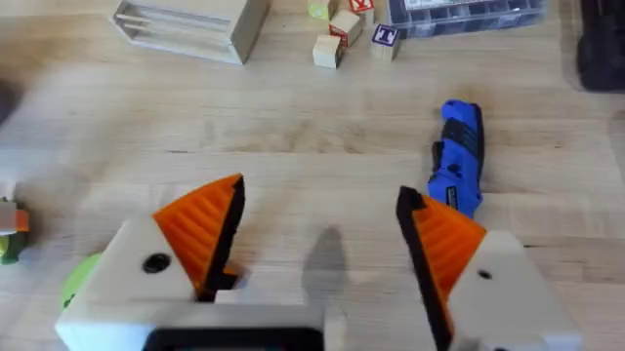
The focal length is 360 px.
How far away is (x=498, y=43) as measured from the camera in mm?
460

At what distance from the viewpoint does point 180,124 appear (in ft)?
1.552

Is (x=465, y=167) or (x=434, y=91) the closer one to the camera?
(x=465, y=167)

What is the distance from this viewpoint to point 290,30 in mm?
503

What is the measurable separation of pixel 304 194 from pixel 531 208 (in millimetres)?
252

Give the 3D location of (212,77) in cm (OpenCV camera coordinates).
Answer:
(-14.4, -12.8, 49.2)

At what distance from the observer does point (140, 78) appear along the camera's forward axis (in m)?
0.505

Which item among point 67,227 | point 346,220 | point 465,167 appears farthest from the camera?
point 67,227

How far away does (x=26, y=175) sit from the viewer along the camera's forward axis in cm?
47.3

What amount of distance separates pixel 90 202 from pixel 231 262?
0.205 m

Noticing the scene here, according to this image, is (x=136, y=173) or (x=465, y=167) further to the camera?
(x=136, y=173)

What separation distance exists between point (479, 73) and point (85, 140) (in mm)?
524

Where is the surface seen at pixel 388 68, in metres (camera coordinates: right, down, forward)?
(0.093, -0.133, 0.466)

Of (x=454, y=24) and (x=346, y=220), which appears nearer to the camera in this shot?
(x=346, y=220)

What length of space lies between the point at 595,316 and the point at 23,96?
0.762m

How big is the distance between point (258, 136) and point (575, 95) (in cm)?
38.7

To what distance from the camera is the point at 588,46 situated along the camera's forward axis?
0.411 metres

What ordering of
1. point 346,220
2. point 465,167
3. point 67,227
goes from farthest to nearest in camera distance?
1. point 67,227
2. point 346,220
3. point 465,167

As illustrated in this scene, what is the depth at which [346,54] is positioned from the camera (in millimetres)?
480

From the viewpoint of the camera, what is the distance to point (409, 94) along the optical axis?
451 millimetres

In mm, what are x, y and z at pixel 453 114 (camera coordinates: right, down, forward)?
(154, -63, 403)

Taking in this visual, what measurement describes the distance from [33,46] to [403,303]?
2.117ft

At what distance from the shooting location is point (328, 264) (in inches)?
15.52
